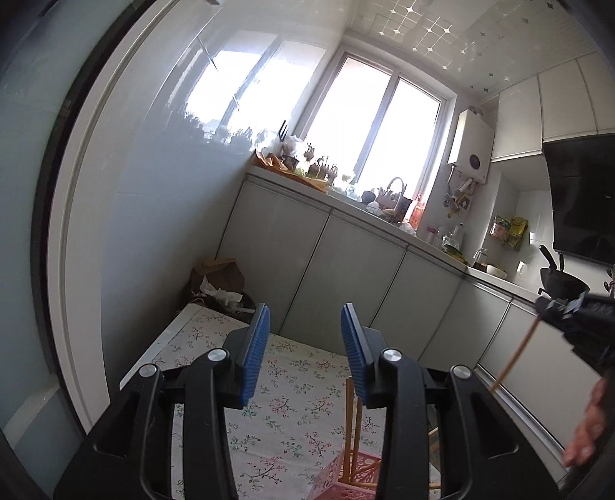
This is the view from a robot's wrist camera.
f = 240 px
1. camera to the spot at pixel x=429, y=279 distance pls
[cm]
102.4
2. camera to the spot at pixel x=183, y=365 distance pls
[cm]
36.1
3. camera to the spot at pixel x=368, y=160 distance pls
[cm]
154.9
